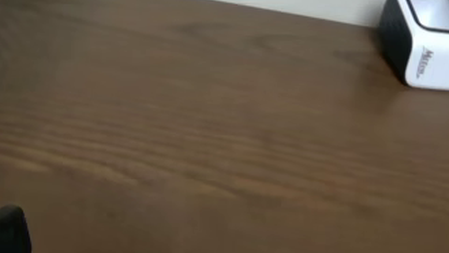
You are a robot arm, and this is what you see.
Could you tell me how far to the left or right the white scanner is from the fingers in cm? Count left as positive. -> -20.5
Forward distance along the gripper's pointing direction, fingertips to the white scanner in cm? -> 37.8
